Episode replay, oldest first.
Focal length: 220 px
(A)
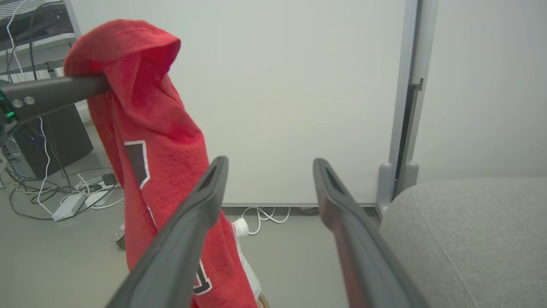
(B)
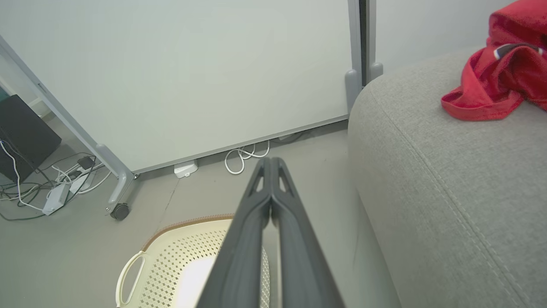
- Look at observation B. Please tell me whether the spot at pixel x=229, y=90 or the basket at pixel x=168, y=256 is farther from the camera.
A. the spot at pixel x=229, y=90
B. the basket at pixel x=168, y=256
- A. the spot at pixel x=229, y=90
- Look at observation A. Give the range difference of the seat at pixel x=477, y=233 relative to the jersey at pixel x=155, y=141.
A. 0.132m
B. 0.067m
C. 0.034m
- A. 0.132m
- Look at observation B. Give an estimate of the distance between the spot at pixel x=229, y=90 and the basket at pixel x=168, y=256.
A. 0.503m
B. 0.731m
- A. 0.503m
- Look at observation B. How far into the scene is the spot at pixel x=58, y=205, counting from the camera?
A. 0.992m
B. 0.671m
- A. 0.992m
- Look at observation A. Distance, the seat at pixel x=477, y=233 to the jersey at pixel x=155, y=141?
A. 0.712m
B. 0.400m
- B. 0.400m
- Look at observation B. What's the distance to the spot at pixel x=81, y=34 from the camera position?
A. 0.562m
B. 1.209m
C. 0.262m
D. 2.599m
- A. 0.562m
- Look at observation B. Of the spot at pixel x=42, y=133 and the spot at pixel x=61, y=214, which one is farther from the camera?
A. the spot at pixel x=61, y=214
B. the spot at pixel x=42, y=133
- B. the spot at pixel x=42, y=133
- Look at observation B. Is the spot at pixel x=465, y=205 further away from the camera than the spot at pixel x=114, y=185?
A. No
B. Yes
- A. No
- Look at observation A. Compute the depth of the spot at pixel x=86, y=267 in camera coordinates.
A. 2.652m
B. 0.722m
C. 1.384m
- B. 0.722m
